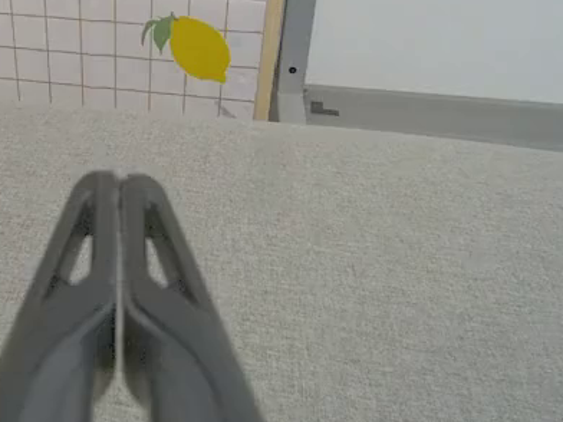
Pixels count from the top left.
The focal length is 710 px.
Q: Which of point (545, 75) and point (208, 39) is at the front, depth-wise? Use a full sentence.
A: Comparing point (545, 75) with point (208, 39), the nearer to the camera is point (208, 39).
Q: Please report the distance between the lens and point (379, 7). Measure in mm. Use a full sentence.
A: Point (379, 7) is at a depth of 1089 mm.
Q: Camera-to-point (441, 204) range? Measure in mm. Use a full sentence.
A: Seen from the camera, point (441, 204) lies at a depth of 422 mm.
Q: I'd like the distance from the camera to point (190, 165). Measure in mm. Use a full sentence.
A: From the viewpoint of this photo, point (190, 165) is 416 mm away.
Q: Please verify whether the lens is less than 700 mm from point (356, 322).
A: yes
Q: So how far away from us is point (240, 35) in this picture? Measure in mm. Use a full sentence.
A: Point (240, 35) appears at a camera distance of 935 mm.
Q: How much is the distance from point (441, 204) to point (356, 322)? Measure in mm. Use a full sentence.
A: The distance separating point (441, 204) and point (356, 322) is roughly 119 mm.
